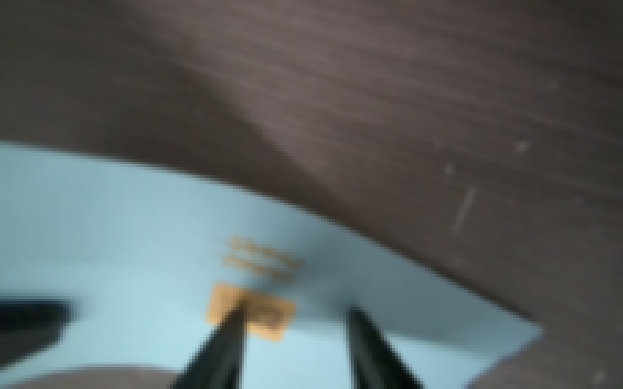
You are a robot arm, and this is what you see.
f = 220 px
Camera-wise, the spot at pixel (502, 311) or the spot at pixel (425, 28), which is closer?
the spot at pixel (425, 28)
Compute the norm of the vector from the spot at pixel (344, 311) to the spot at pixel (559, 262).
roughly 81 millimeters
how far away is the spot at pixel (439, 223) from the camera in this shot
roughly 82 millimeters
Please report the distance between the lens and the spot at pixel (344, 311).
roughly 100 millimeters
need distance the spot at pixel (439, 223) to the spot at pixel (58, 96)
roughly 161 millimeters
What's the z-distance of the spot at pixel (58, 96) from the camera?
roughly 91 millimeters
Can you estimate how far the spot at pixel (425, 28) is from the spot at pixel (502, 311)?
roughly 102 millimeters
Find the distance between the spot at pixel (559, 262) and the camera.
roughly 78 millimeters
